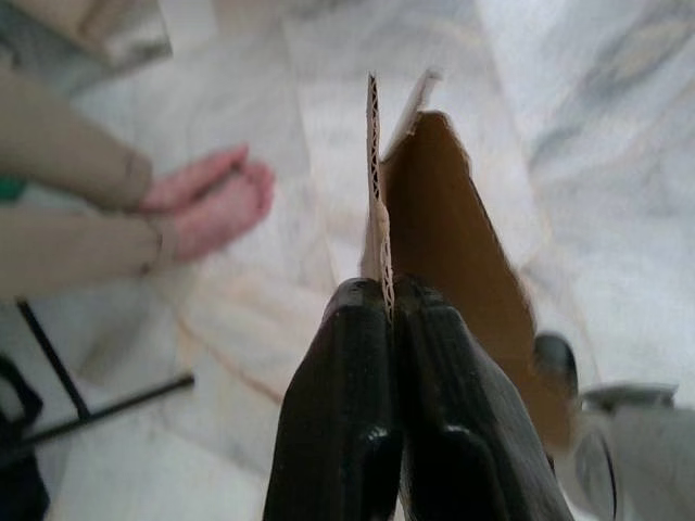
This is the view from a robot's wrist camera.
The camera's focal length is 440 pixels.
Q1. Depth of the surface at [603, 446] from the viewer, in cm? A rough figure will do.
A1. It's about 29 centimetres away.

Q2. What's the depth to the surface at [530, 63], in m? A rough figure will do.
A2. It's roughly 0.67 metres from the lens.

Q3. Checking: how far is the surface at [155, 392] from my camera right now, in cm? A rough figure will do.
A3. 73 centimetres, roughly.

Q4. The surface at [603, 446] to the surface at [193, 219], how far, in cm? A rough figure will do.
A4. That's roughly 65 centimetres.

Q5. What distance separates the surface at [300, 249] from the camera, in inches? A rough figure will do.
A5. I'd say 29 inches.

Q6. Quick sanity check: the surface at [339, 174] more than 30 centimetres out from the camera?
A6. yes

